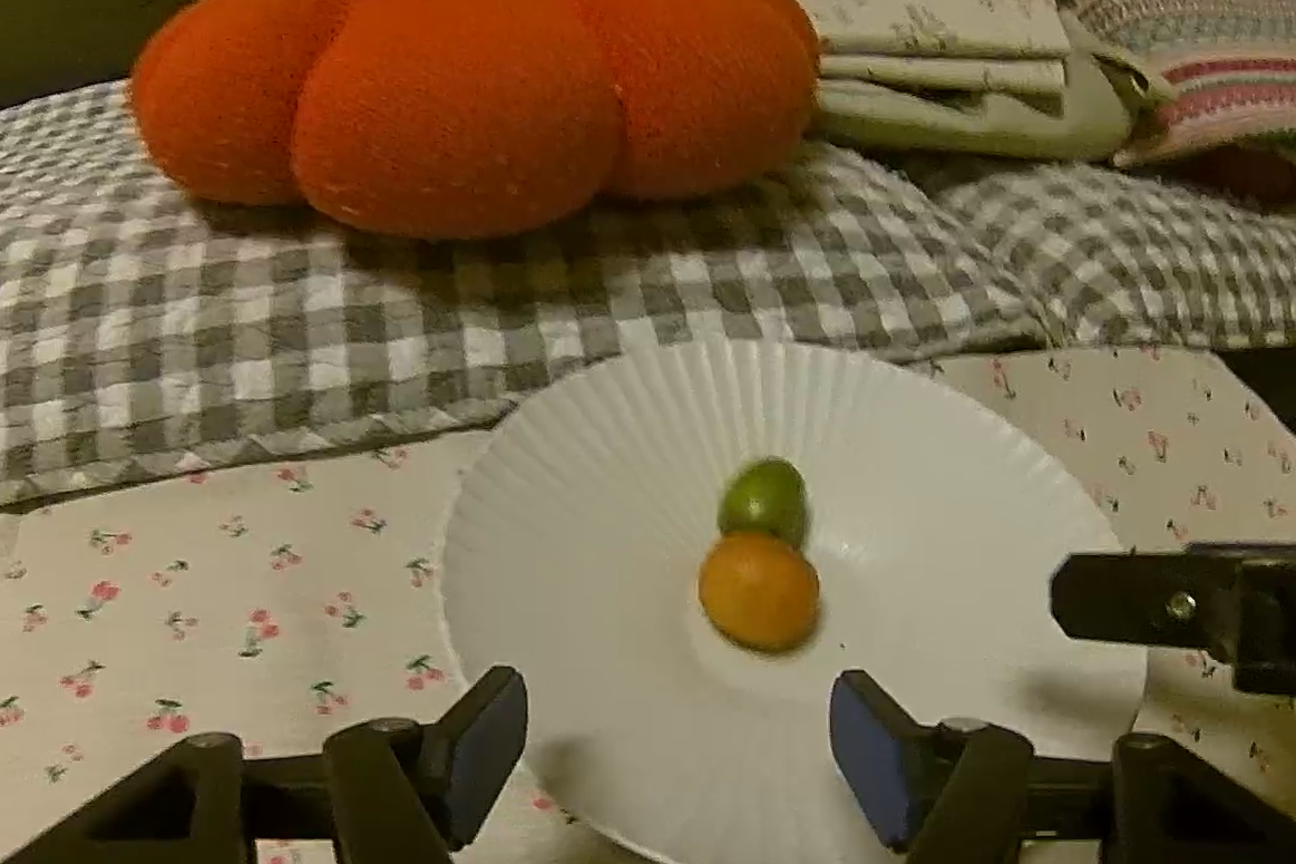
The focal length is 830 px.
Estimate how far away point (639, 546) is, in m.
0.27
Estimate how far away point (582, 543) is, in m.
0.26
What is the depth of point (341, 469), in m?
0.30
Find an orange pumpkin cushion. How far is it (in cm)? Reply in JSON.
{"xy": [476, 100], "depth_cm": 27.4}
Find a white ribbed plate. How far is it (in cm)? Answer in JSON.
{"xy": [687, 745], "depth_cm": 21.6}
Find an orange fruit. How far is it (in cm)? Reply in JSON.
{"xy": [754, 584], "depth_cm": 23.9}
